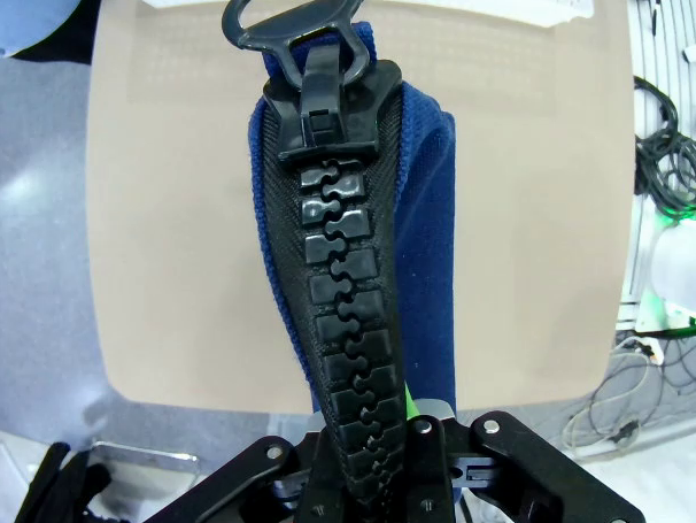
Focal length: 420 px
**Not the pixel distance, the real one: how far is the navy-blue pouch at (422,212) from the table at (176,212), in centimetres?**
That's roughly 31.6 cm.

**How far off is the table at (176,212) from whoever took this picture, in centimetres?**
It's about 37.8 cm away.

**Please determine how far apart the point at (366,317) and the point at (61,431) are. [centimetres]**
The distance is about 199.4 cm.

**Estimate the distance from the camera to the navy-blue pouch at (422,212). [centimetres]**
Its depth is about 12.6 cm.

**Looking at this photo, what's the depth of the point at (464,60), in centimetres?**
36.2 cm, roughly.

**Between the point at (335,176) and the point at (561,190), how much farther out is the latter, in centimetres?**
The point at (561,190) is 31.2 cm farther back.

**Is the point at (194,25) farther from the camera than the point at (61,431), or is it the other way around?**
It's the point at (61,431).

